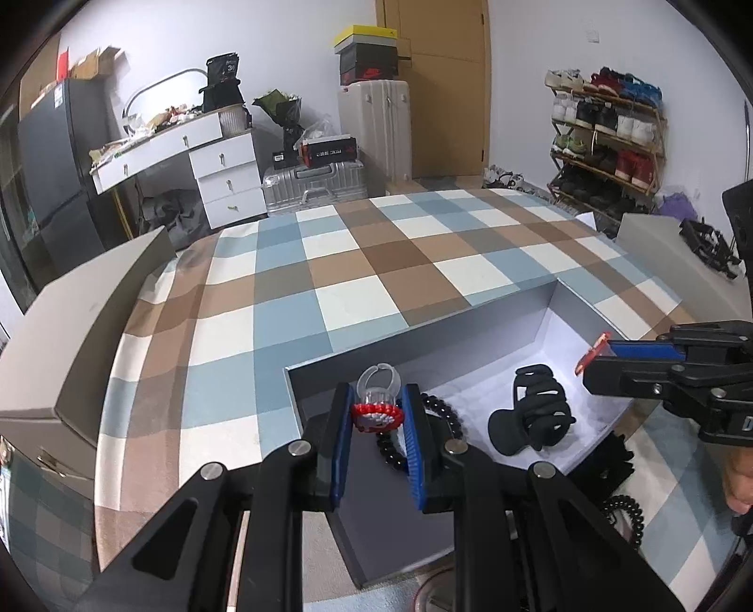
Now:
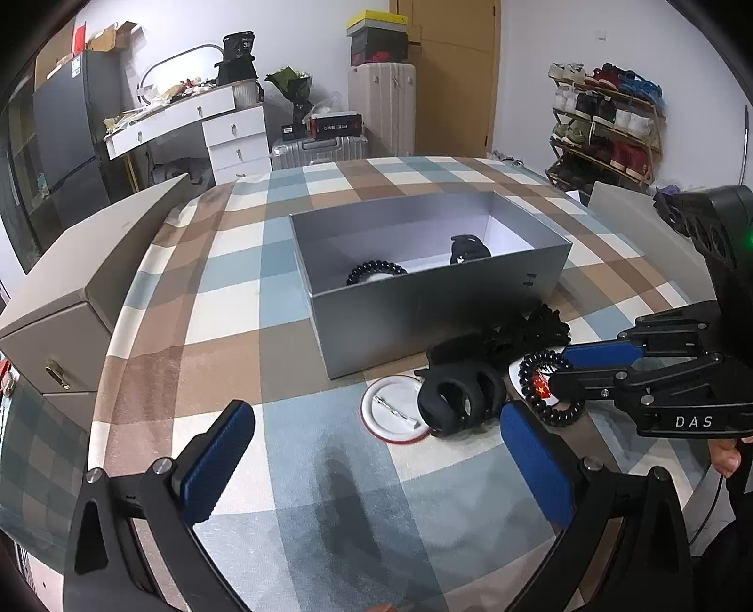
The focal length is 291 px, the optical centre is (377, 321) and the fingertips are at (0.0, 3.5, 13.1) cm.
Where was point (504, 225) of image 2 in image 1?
[563, 320]
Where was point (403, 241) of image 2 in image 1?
[441, 354]
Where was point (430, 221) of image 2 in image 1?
[481, 334]
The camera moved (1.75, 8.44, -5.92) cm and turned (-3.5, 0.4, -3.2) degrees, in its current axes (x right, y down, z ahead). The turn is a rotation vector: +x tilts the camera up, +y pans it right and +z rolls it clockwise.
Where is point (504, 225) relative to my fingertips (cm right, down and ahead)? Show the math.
In image 1: (563, 320)
Lens distortion: too large to triangulate
Depth ≈ 22.9 cm
Right of the camera ≈ 11.3 cm
Down from the camera ≈ -8.5 cm
Offset = (right, down, depth) - fingertips = (11.3, -8.5, 22.9) - (0.0, 3.5, 13.1) = (11.3, -12.0, 9.8) cm
Would closing now pinch that exact spot? no
